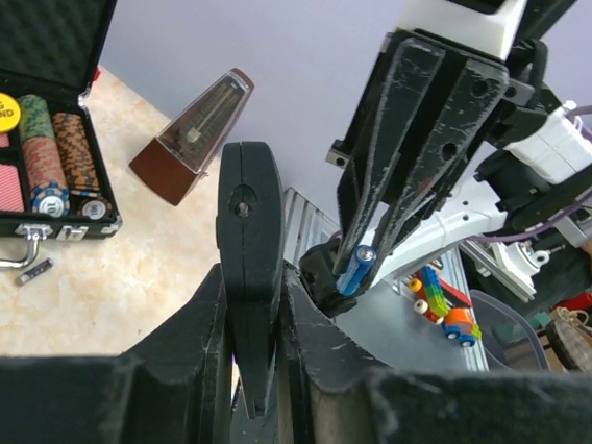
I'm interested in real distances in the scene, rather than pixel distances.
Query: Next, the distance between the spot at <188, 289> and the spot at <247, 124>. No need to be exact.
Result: That's roughly 0.38m.
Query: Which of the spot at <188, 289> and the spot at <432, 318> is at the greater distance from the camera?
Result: The farther one is the spot at <432, 318>.
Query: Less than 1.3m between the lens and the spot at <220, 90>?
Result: Yes
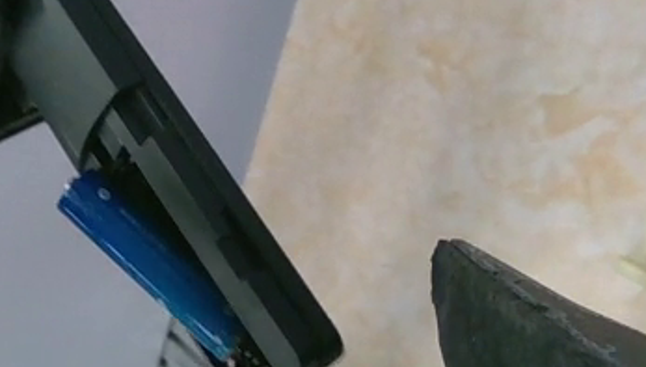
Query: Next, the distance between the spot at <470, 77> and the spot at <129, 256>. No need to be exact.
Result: That's roughly 0.45m.
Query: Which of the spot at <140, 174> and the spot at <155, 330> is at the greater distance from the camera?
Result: The farther one is the spot at <155, 330>.
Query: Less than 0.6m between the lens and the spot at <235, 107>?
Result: No
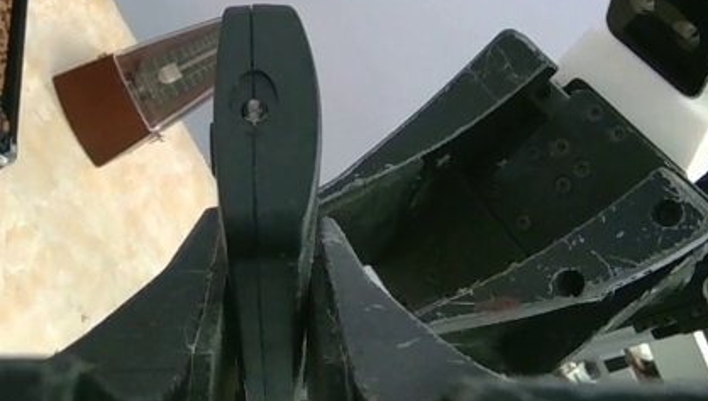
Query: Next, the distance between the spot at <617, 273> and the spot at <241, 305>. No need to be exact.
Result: That's roughly 0.14m.
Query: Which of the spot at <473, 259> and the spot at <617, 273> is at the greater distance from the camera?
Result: The farther one is the spot at <473, 259>.
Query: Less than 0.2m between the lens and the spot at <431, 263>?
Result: No
